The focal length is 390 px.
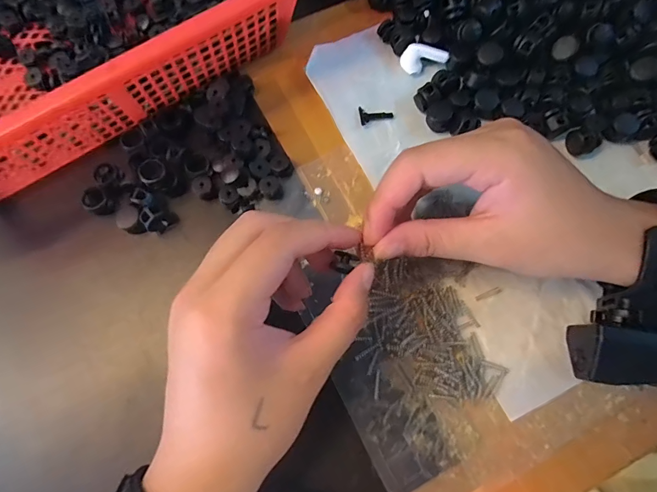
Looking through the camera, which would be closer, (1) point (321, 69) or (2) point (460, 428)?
(2) point (460, 428)

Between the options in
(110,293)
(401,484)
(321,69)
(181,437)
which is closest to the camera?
(181,437)

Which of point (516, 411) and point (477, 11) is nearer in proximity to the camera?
point (516, 411)

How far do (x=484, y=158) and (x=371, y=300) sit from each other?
0.346 ft

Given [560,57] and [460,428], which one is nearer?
[460,428]

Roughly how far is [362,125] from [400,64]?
5.6 cm

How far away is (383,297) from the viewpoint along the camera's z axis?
234 mm

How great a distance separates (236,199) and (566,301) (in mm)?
211

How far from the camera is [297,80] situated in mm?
283

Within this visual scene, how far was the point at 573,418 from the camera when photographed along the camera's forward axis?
21.8 cm

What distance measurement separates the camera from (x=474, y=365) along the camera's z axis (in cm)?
22.4

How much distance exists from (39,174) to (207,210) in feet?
0.353

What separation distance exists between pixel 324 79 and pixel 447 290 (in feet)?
0.543

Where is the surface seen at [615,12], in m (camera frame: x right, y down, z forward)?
(0.186, -0.151, 0.254)

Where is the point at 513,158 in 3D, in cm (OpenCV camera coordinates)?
(7.7, -3.7, 16.4)

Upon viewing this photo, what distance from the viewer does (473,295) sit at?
0.237 m

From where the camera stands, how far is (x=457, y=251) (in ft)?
0.606

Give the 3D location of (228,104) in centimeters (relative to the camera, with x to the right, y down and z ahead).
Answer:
(-6.6, -9.3, 25.8)

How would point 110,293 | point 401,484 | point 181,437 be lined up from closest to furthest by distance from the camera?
1. point 181,437
2. point 401,484
3. point 110,293

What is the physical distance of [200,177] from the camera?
0.834 feet

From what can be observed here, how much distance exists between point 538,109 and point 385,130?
0.098 meters

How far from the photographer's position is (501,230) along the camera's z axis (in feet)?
0.578

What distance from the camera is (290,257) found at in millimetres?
164
